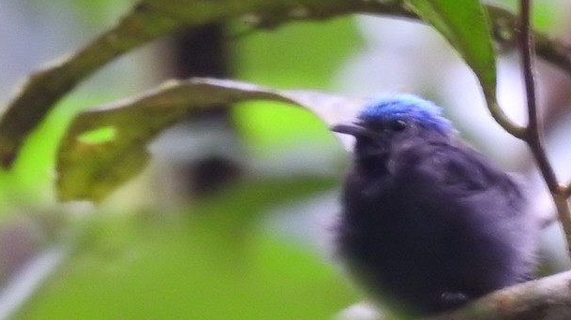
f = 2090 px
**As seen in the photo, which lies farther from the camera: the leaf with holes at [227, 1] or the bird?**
The bird.

